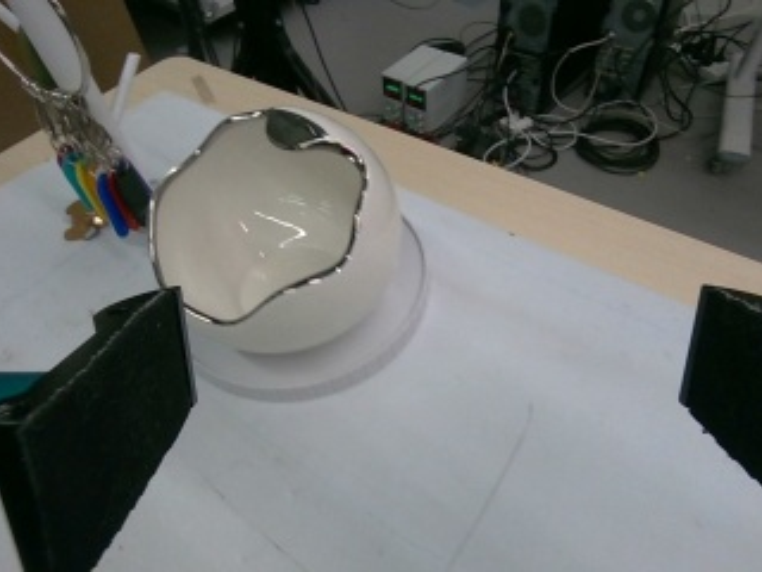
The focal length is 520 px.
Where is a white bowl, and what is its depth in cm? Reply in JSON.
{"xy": [277, 218], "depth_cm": 32.8}
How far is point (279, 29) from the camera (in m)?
1.289
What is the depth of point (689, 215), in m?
1.259
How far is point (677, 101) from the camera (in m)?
1.533
